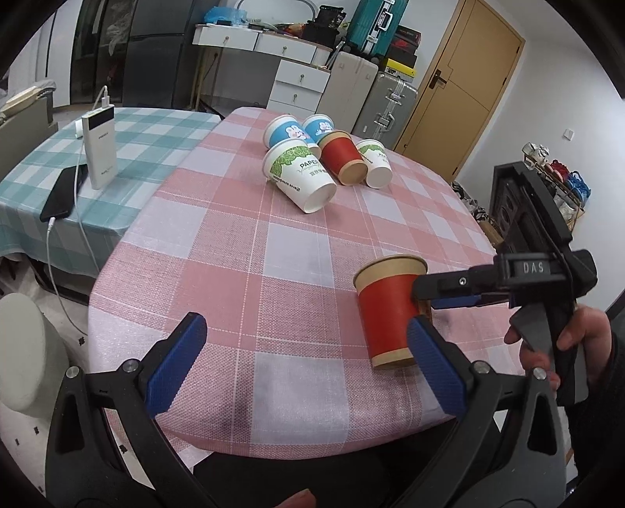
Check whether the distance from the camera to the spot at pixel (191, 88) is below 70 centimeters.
No.
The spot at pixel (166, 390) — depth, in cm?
7.0
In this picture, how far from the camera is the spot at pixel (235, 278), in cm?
21.0
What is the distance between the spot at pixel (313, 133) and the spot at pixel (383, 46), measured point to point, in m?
1.512
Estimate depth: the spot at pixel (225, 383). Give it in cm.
14.5
